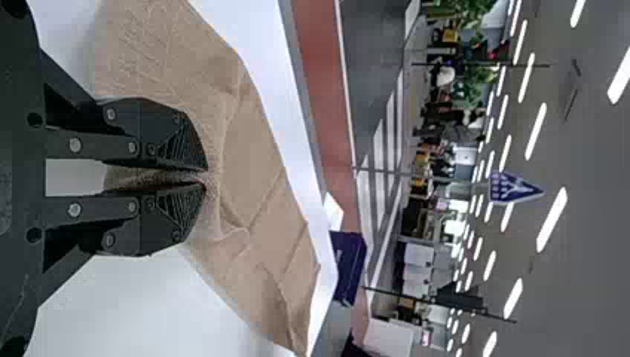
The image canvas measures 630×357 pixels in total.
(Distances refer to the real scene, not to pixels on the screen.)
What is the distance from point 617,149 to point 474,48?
5104 mm

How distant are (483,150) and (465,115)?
1.42 m

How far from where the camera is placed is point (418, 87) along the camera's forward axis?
8208 mm

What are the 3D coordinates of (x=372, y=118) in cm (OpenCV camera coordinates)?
(82.0, -84.8, 464.2)

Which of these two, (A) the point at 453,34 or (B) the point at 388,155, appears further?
(A) the point at 453,34

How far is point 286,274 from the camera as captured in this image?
0.61m

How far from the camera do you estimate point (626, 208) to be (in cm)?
315.6

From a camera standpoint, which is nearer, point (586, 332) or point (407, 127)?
point (586, 332)

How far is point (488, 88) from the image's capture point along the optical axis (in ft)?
31.46

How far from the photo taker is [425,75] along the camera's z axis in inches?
344.12

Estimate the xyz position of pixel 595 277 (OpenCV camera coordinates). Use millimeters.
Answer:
(3132, 1122, 3566)

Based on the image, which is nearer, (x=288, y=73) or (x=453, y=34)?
(x=288, y=73)

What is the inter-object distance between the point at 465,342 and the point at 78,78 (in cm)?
989.3

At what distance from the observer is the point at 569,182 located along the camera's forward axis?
452.3 centimetres

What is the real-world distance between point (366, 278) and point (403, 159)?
10.273 ft

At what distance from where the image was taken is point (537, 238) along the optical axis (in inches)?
212.96

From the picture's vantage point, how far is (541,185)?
18.713ft

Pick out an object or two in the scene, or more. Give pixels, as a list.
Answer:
- towel (260, 201)
